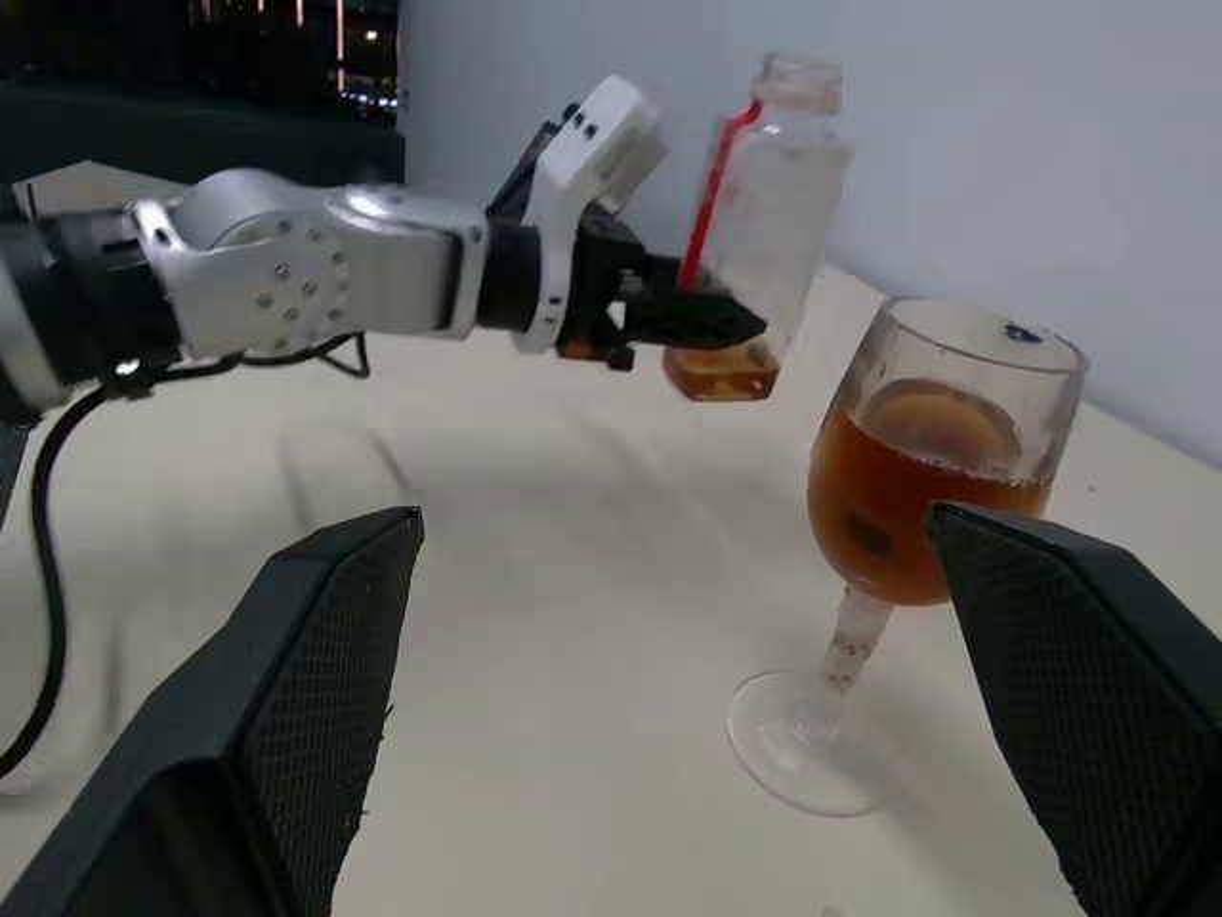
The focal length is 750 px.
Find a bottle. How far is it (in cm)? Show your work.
Pixel: (778, 163)
Opposite edges: (716, 399), (806, 59)
Span in pixels = √((806 − 716)² + (399 − 59)²) = 352 px
True span ≈ 15.4 cm
Depth = focal length × true span ÷ span in pixels = 750 × 15.4 ÷ 352 = 32.8 cm
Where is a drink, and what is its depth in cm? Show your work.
Pixel: (892, 472)
Opposite edges: (829, 556), (995, 407)
Span in pixels = √((995 − 829)² + (556 − 407)²) = 223 px
True span ≈ 6.2 cm
Depth = focal length × true span ÷ span in pixels = 750 × 6.2 ÷ 223 = 20.9 cm
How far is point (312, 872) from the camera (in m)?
0.068
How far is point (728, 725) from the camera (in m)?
0.283
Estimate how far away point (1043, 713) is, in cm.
7.7
